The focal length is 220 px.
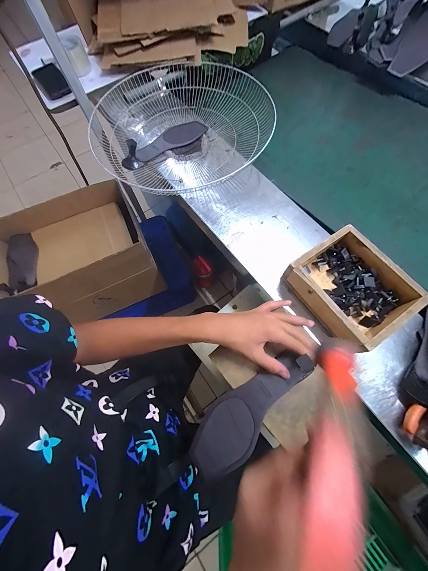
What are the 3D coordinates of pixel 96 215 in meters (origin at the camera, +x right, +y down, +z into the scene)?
(-0.432, -0.256, 0.807)

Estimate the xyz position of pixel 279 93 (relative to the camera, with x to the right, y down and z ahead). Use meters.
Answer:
(0.216, -0.634, 0.734)

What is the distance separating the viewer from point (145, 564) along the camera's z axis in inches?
10.72

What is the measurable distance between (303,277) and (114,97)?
0.736 metres

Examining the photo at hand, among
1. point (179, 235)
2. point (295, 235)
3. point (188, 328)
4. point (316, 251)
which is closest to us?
point (188, 328)

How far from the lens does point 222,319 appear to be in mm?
355

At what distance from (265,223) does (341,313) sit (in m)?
0.245

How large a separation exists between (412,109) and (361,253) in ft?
1.950

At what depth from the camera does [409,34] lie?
2.189ft

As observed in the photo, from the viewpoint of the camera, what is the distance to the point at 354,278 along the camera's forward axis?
0.419m

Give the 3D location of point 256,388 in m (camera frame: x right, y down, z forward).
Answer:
(0.066, 0.160, 0.353)

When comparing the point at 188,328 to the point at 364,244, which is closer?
the point at 188,328

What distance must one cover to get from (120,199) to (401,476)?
56.49 inches

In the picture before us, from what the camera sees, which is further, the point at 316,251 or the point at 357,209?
the point at 357,209

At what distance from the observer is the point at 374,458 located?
1.041 meters

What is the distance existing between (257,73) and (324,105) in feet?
0.924

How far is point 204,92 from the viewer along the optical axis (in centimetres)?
61.9

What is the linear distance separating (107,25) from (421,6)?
0.948m

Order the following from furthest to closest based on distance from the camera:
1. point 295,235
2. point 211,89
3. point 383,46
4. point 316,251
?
1. point 383,46
2. point 211,89
3. point 295,235
4. point 316,251

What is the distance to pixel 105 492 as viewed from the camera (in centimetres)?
24.7

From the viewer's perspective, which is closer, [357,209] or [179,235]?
[357,209]

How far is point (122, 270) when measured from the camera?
71.2 centimetres

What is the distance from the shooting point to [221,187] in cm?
51.9
